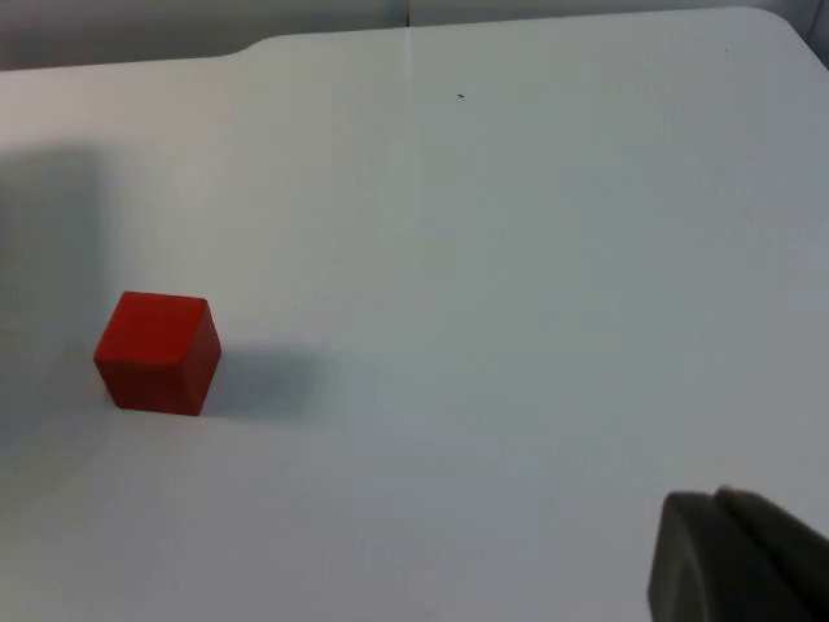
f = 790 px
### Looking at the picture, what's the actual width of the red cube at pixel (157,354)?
about 7.2 cm

